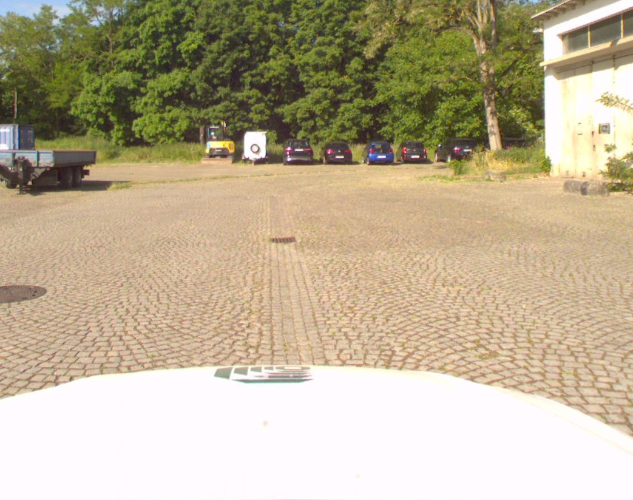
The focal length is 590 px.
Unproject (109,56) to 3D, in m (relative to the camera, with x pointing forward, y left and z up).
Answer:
(47.86, 18.23, 16.53)

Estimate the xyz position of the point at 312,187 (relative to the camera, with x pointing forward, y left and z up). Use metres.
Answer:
(20.54, 0.22, 2.17)

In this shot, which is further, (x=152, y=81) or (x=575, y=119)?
(x=152, y=81)

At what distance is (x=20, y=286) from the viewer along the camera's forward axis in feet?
20.7

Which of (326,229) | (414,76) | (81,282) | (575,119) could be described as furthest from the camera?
(414,76)

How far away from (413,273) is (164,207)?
29.2 ft

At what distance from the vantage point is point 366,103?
49426 millimetres

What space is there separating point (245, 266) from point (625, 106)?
11508 mm

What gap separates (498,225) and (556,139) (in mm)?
11658

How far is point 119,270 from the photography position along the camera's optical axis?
23.5ft

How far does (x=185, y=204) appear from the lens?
15158 millimetres

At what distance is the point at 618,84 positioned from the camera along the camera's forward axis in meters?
17.0

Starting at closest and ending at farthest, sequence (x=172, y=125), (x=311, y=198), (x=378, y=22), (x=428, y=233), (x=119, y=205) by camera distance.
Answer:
(x=428, y=233)
(x=119, y=205)
(x=311, y=198)
(x=378, y=22)
(x=172, y=125)

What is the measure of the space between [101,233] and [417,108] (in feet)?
128

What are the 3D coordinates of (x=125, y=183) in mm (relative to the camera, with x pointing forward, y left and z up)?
(22920, 7752, 2592)

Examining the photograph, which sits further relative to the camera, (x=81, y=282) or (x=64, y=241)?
(x=64, y=241)

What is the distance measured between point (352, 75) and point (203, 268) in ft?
151

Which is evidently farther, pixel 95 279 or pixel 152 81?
pixel 152 81

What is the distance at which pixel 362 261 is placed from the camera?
8.07 m

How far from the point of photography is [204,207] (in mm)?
14369

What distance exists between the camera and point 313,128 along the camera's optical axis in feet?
193

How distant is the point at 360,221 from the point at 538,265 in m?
4.81

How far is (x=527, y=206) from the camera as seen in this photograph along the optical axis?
43.2 feet
